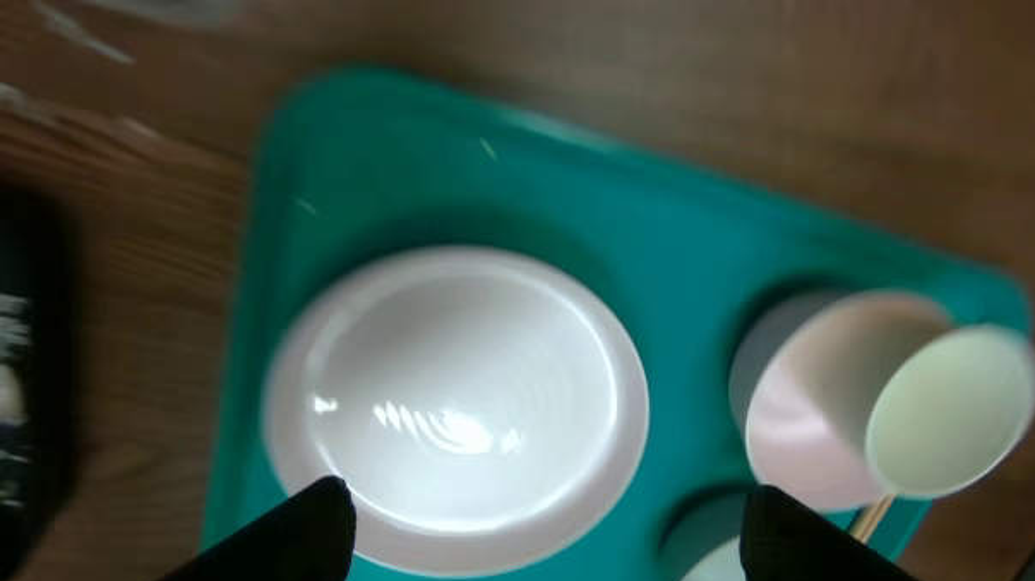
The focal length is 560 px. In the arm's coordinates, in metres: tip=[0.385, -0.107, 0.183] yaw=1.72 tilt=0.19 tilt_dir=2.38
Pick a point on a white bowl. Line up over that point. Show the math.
White bowl: at (458, 386)
Spot straight below the gripper: (492, 259)
Offset right in the picture ≈ -0.018 m
Offset up in the picture ≈ -0.067 m
Picture right, in the arm's axes = (cos(yaw), sin(yaw)) = (cos(1.72), sin(1.72)) = (-0.149, 0.989)
Picture up, in the arm's axes = (-sin(yaw), cos(yaw)) = (-0.989, -0.149)
Move = offset right × picture right + offset up × picture up = -0.018 × (-0.149, 0.989) + (-0.067) × (-0.989, -0.149) = (0.069, -0.008) m
Target = tip + move = (0.385, -0.107) + (0.069, -0.008) = (0.454, -0.115) m
Distance to move = √(0.069² + (-0.008)²) = 0.069 m
Lined up already (within 0.02 m)? 0.069 ≥ 0.02, so no
